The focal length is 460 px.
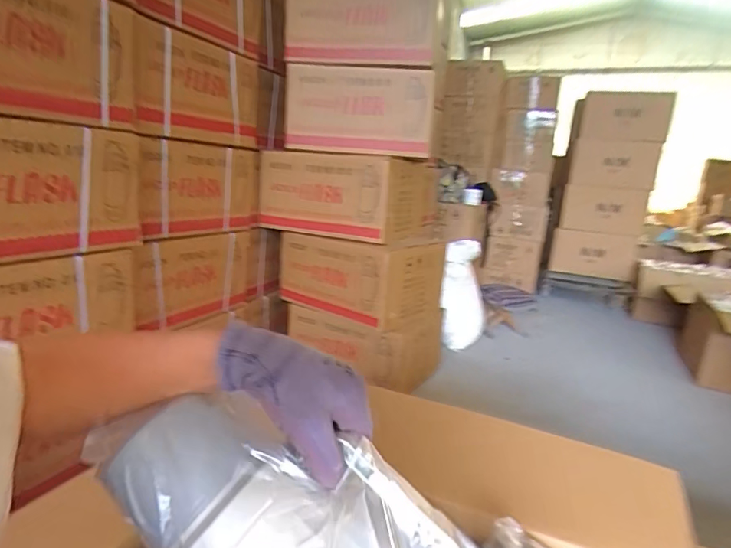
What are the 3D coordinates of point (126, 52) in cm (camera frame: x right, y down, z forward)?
(-53.1, -49.2, 101.7)

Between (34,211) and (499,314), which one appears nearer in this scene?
(34,211)

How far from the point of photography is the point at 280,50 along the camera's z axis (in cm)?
124.6

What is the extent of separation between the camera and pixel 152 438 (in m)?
0.319

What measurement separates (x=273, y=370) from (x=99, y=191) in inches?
37.88

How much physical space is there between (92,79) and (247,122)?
19.68 inches

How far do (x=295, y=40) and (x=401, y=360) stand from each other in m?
1.078

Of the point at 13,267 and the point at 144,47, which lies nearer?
the point at 13,267

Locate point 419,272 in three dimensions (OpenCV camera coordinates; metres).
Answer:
(0.185, -0.004, 1.575)

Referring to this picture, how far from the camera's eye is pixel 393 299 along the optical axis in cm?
150.2

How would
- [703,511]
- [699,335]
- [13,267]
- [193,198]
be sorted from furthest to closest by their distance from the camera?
[699,335] > [703,511] > [193,198] > [13,267]

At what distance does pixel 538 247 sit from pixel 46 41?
2.392 m

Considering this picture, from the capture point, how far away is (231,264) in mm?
1493

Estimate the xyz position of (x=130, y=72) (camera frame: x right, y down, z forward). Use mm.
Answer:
(-536, -461, 1048)

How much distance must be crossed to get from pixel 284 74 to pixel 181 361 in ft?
3.574

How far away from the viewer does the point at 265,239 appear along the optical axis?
1601mm

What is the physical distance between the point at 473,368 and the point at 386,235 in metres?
0.909

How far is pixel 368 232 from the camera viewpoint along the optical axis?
1447mm

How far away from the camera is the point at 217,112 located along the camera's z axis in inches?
48.15

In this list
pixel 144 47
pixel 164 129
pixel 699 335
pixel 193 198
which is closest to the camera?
pixel 144 47

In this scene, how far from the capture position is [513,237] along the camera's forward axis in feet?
8.741

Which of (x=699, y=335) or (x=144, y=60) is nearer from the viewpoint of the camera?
(x=144, y=60)

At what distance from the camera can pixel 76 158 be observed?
1000 mm
